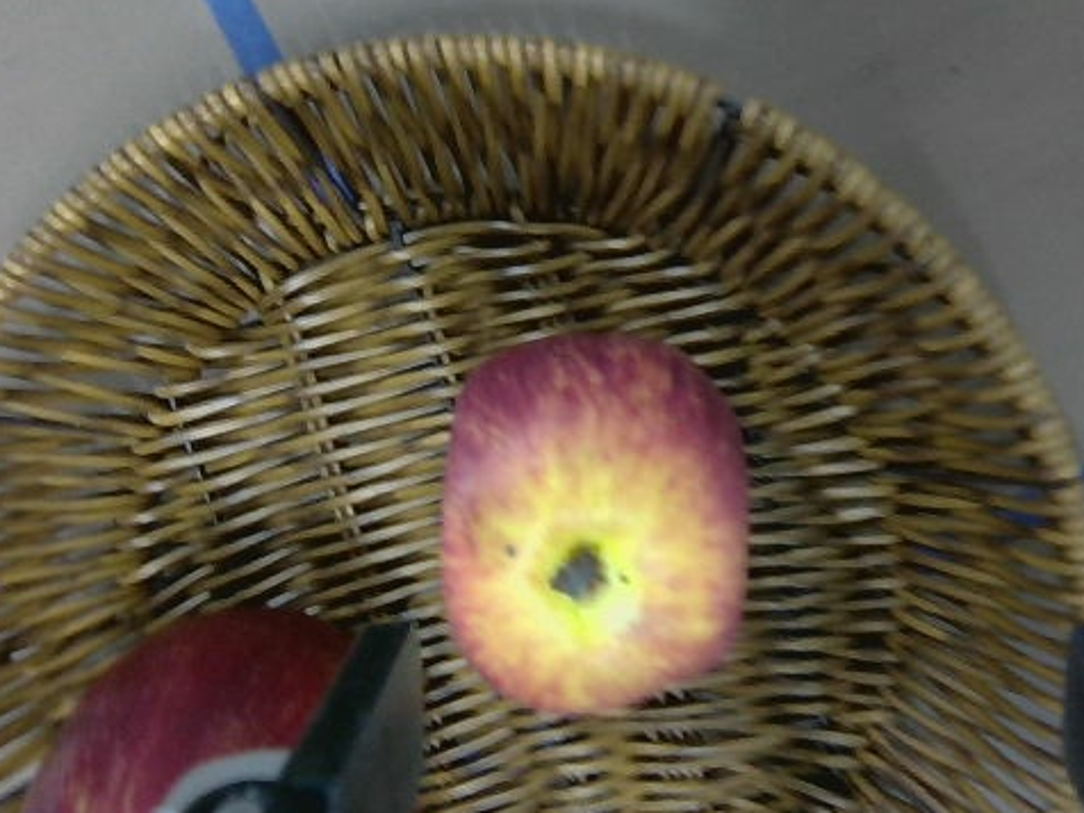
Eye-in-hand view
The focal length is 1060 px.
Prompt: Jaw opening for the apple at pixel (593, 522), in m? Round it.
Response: ~0.05 meters

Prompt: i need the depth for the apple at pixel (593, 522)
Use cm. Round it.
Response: ~18 centimeters

